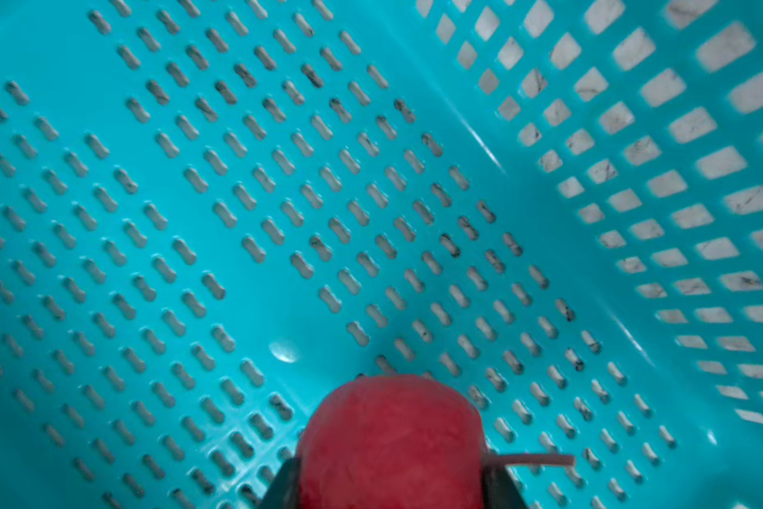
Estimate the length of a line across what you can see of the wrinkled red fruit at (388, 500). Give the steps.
Physical size ≈ 3.8 cm
Edges: (300, 500), (482, 500)
Size in pixels = 482 − 300 = 182 px
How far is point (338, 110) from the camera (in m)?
0.149
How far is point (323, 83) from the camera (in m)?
0.148
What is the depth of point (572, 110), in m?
0.122
